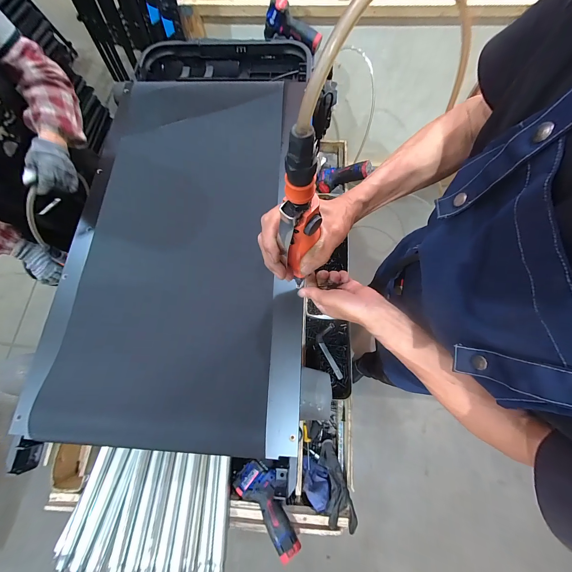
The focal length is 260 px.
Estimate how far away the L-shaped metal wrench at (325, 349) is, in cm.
72.2
